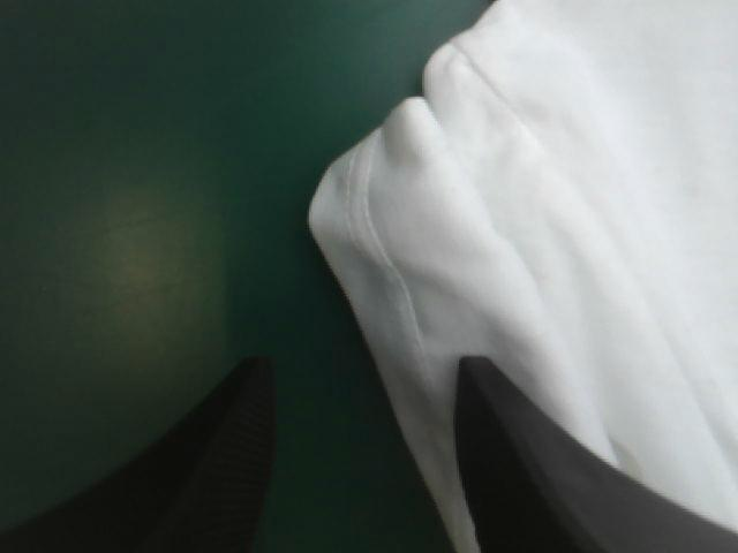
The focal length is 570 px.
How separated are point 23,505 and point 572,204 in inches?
6.42

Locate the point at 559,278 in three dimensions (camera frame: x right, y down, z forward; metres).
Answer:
(0.044, 0.007, 0.130)

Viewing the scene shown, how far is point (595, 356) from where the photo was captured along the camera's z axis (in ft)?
0.431

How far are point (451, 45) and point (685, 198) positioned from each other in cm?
6.8

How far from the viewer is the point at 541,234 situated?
129mm

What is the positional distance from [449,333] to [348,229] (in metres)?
0.032

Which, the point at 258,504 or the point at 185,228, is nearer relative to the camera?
the point at 258,504

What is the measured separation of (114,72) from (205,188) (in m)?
0.036

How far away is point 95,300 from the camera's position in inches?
5.88

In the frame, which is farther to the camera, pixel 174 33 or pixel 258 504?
pixel 174 33

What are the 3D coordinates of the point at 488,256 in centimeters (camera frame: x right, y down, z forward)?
(2.6, 0.2, 11.9)

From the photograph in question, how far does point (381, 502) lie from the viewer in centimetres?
15.4

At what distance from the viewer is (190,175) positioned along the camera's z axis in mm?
145

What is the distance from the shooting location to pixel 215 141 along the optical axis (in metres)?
0.144

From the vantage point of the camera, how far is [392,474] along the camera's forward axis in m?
0.153

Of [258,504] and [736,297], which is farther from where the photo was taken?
[736,297]

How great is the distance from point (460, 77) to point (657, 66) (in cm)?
4.7

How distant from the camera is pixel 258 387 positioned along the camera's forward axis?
103mm

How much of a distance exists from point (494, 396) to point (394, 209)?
0.045 metres

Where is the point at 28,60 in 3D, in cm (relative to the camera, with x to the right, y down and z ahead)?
(-8.3, -4.6, 14.2)

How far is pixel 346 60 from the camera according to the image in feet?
0.461
